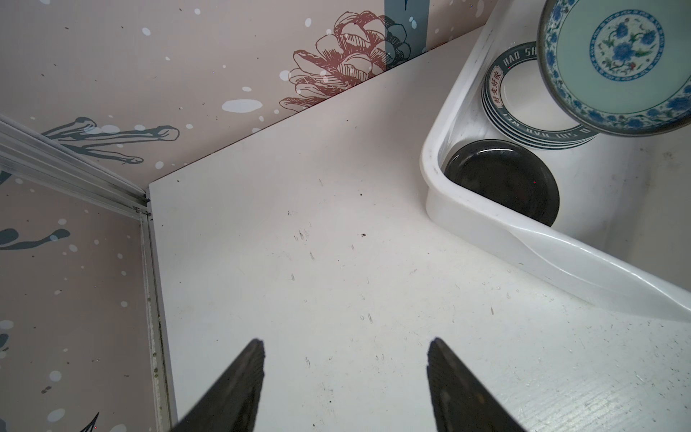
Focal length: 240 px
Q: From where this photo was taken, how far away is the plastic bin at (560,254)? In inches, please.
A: About 8.1 inches.
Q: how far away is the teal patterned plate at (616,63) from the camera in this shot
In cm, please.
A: The teal patterned plate at (616,63) sits about 25.1 centimetres away.
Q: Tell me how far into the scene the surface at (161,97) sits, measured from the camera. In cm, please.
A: The surface at (161,97) sits about 36.3 centimetres away.
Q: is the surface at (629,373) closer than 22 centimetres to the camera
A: no
